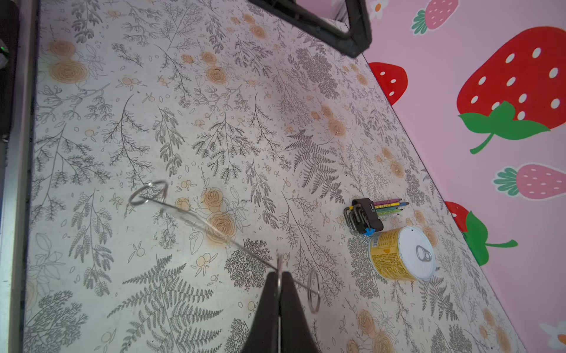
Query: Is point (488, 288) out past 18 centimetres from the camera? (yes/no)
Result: yes
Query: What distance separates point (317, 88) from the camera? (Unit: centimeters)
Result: roughly 46.7 centimetres
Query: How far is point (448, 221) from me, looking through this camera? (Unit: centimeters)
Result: roughly 46.1 centimetres
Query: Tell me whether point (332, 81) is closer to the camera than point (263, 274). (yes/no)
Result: no
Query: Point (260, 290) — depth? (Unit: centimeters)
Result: roughly 25.7 centimetres
